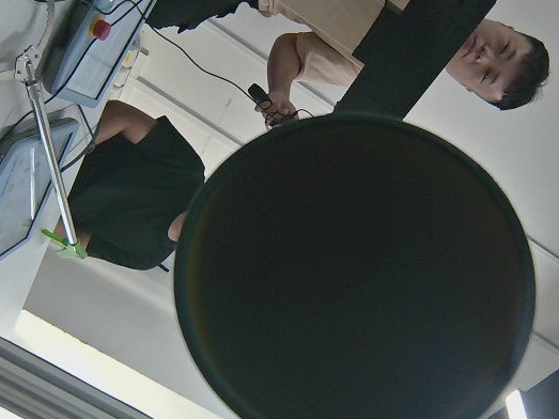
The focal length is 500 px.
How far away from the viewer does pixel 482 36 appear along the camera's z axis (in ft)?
4.29

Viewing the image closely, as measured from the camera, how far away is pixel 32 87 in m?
0.71

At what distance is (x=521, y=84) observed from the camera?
1.28 meters

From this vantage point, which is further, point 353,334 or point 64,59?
point 64,59

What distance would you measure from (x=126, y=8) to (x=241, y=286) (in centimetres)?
78.5

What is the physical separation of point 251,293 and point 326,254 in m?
0.03

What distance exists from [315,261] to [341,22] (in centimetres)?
78.1

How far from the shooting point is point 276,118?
4.029ft

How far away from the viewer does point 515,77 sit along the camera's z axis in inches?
50.22

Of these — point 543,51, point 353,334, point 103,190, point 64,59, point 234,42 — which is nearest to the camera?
point 353,334

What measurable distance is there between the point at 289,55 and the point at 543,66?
2.181 ft

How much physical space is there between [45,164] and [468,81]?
105.9cm

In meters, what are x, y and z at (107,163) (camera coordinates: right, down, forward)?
(-0.522, -0.141, 1.537)

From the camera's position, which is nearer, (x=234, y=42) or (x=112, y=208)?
(x=112, y=208)

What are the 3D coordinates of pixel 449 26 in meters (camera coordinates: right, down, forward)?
(0.291, -0.314, 0.853)

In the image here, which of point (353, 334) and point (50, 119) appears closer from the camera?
point (353, 334)

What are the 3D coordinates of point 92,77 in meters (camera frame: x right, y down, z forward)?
(-0.324, -0.229, 0.883)

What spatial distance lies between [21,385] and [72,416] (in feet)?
0.19

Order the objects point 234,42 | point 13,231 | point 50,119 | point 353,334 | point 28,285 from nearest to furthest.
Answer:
point 353,334 → point 50,119 → point 13,231 → point 28,285 → point 234,42

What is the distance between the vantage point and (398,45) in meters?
0.89

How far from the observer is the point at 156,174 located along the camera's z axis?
1.58m

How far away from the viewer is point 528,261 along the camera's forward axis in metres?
0.18

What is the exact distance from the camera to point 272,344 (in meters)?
0.19
